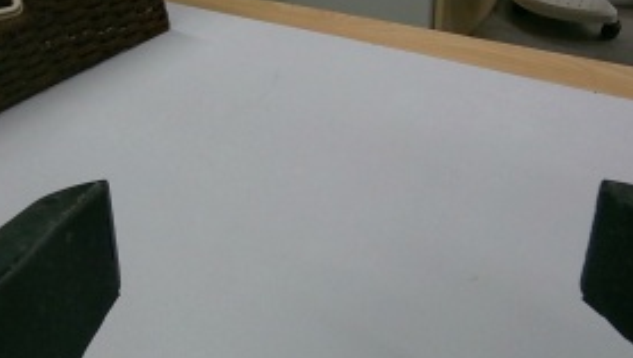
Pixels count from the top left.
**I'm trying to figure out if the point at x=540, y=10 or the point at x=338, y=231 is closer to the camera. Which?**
point at x=338, y=231

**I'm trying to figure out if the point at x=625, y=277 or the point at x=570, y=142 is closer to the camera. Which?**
point at x=625, y=277

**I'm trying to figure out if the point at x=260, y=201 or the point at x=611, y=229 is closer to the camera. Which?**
point at x=611, y=229

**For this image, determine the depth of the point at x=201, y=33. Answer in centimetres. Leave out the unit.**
54.4

